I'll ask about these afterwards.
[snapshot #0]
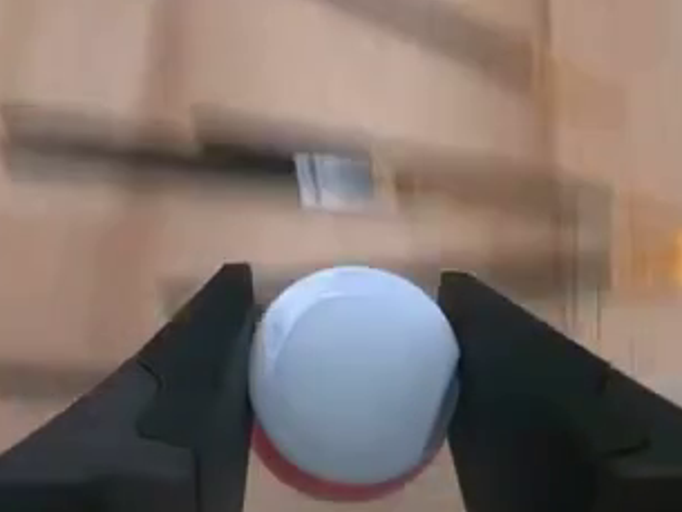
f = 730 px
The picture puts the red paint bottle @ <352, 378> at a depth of 3.4in.
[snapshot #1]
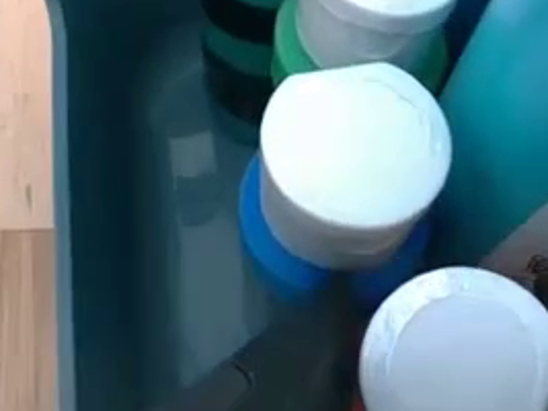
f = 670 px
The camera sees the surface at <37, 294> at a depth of 7.3in.
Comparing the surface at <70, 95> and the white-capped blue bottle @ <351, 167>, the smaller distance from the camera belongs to the white-capped blue bottle @ <351, 167>.
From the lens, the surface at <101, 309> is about 5.8in away.
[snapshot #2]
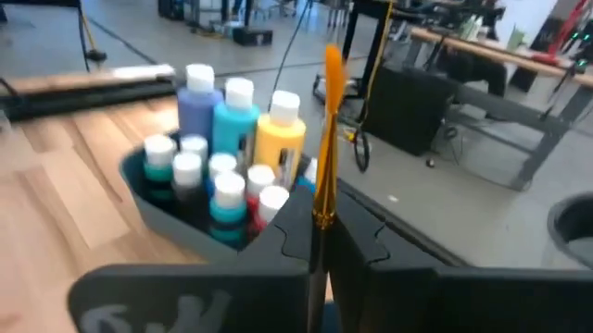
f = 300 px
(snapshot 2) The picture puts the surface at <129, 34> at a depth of 147.3in.
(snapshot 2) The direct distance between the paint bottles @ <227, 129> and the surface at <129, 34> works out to 169.5in.
